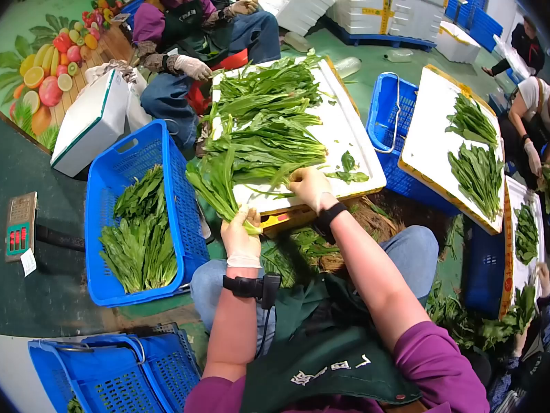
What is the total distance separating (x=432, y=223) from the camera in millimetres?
711

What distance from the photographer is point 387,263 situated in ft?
1.06

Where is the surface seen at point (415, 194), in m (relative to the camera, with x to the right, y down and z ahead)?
(0.605, -0.049, 0.763)

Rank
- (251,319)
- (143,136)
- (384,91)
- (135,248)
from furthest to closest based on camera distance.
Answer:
(384,91)
(143,136)
(135,248)
(251,319)

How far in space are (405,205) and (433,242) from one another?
1.625ft

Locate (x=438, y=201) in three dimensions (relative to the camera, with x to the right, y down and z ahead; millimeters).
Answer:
(728, -21, 735)

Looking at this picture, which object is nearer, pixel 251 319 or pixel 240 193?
pixel 251 319

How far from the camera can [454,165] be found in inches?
19.06

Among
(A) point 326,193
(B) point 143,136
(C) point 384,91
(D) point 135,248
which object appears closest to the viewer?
(A) point 326,193

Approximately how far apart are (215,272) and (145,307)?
72.0 cm

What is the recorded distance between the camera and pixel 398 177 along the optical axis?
0.70 m

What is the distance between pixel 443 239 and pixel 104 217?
1.49 meters

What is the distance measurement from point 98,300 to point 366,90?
1731 mm

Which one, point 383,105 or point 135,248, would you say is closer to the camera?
point 135,248

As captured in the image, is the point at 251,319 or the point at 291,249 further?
the point at 291,249

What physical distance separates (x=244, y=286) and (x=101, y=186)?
31.33 inches

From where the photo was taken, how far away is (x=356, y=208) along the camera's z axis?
763mm

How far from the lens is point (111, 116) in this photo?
676mm

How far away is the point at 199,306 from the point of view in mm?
388

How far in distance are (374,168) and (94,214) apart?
3.238 ft

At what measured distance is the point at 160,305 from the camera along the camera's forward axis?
2.600 ft

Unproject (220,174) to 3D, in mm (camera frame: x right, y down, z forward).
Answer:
(-125, -74, 469)

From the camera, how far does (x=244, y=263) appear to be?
36.2cm
